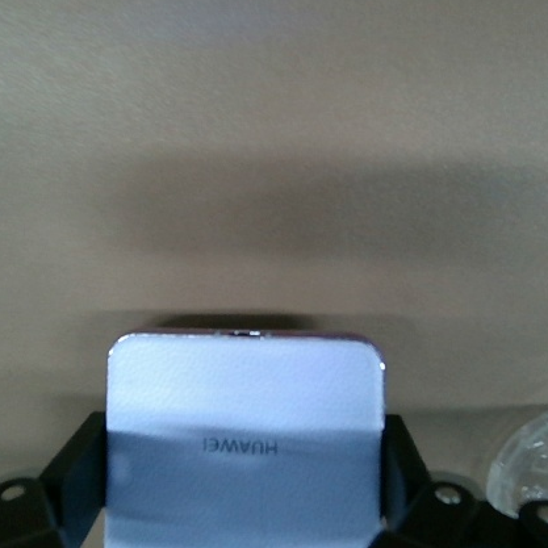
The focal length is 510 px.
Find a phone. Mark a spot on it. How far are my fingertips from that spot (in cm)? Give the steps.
Where the fingertips would meet: pixel (251, 433), depth ≈ 16.4 cm
Phone: pixel (245, 433), depth ≈ 13.1 cm
Ahead = object depth - fingertip depth = 13.1 - 16.4 = -3.3 cm
Right of the fingertips ≈ 0.1 cm
Down from the fingertips ≈ -1.2 cm
Total distance = sqrt(ahead^2 + right^2 + down^2) = sqrt((-3.3)^2 + 0.1^2 + (-1.2)^2) = 3.5 cm
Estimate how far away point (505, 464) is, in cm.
18.6
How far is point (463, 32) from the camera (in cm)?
15.3
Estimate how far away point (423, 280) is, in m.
0.17
